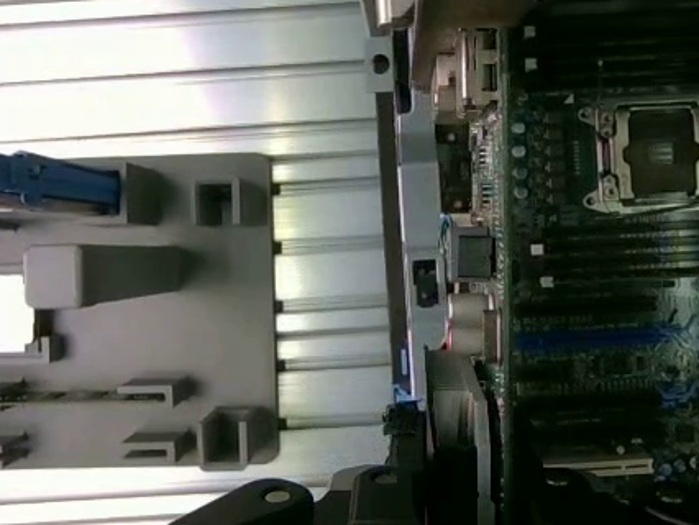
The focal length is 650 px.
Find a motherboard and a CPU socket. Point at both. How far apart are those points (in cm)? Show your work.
Motherboard: pixel (689, 238), depth ~ 41.5 cm
CPU socket: pixel (660, 143), depth ~ 41.4 cm
Offset in the image plane ~ 6.4 cm
Depth offset = 41.5 - 41.4 = 0.1 cm
Straight-line distance = sqrt(offset in the image plane**2 + depth offset**2) = sqrt(6.4**2 + 0.1**2) = 6.4 cm
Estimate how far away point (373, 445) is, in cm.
43.1
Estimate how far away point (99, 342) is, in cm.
43.1
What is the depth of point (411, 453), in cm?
12.2
